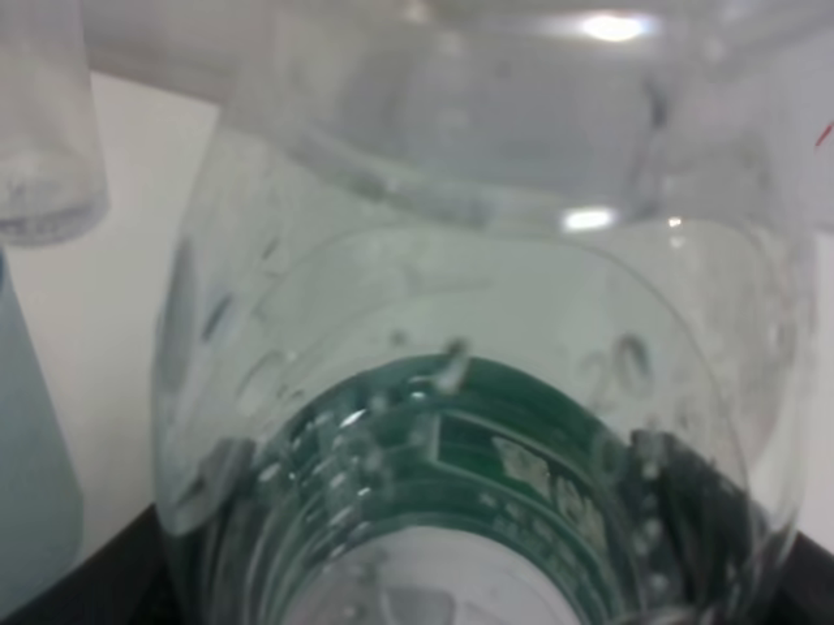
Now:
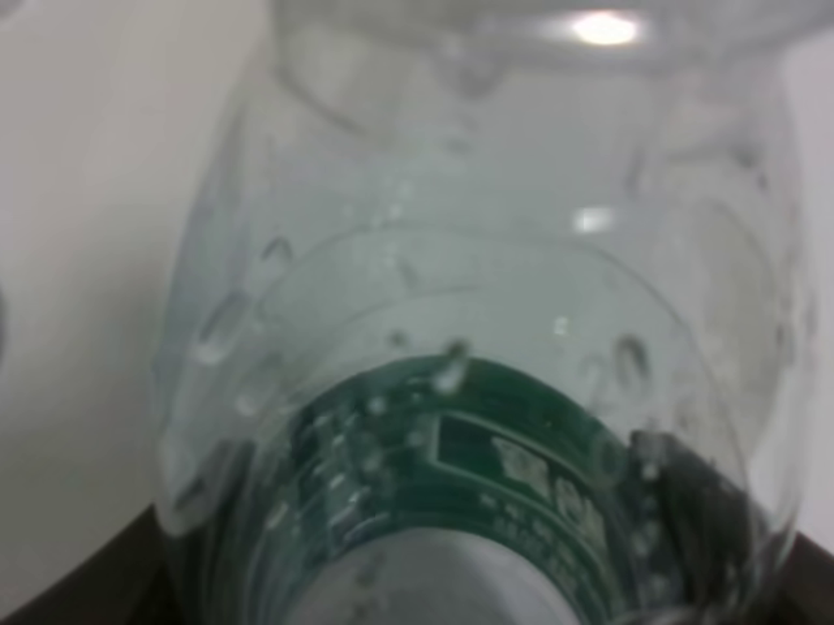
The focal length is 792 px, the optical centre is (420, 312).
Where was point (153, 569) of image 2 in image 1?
on the gripper
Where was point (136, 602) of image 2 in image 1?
on the gripper
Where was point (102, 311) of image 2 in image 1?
hidden
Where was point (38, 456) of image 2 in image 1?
out of view
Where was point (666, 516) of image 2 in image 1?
on the gripper
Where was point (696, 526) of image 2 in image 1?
on the gripper
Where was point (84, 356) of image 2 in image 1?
hidden
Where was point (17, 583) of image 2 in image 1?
out of view
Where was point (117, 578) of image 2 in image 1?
on the gripper
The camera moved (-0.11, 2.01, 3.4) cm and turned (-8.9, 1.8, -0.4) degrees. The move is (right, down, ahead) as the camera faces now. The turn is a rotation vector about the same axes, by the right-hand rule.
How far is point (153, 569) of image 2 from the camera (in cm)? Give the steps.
In image 1: it moves with the camera, so can't triangulate
Depth ~ 8.3 cm
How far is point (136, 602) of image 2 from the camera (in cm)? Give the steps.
In image 1: it moves with the camera, so can't triangulate
Depth ~ 7.8 cm
